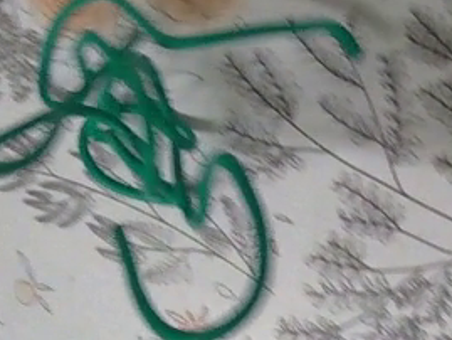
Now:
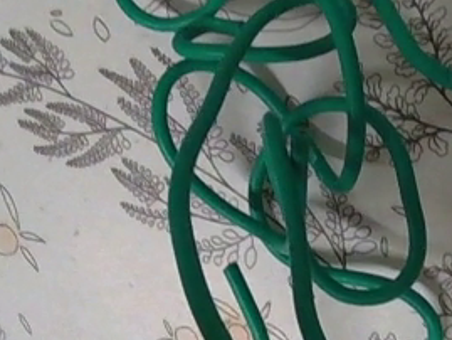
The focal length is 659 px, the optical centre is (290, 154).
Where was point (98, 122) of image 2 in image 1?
[73, 190]
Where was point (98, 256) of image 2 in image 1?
[87, 293]
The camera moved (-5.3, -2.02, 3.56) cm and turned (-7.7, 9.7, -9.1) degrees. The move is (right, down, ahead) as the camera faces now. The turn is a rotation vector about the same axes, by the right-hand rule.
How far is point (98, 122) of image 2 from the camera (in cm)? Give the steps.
In image 1: (73, 190)
Lens distortion: small
Without the rotation = (73, 190) rotated by (7.7, -9.7, 9.1) degrees = (-57, 54)
Disparity in x = -57 - 98 = -155 px
Pixels from centre = -57 - 290 = -347 px
Depth = (focal length * move right - pixels from centre * move ahead) / disparity = (659 * (-5.3) - (-347) * 3.56) / (-155) = (-3492.7 - (-1235.32)) / (-155) = -2257.38 / (-155) = 14.6 cm
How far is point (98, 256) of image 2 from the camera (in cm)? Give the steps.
In image 1: (87, 293)
Lens distortion: small
Without the rotation = (87, 293) rotated by (7.7, -9.7, 9.1) degrees = (-52, 165)
Disparity in x = -52 - 98 = -150 px
Pixels from centre = -52 - 290 = -342 px
Depth = (focal length * move right - pixels from centre * move ahead) / disparity = (659 * (-5.3) - (-342) * 3.56) / (-150) = (-3492.7 - (-1217.52)) / (-150) = -2275.18 / (-150) = 15.2 cm
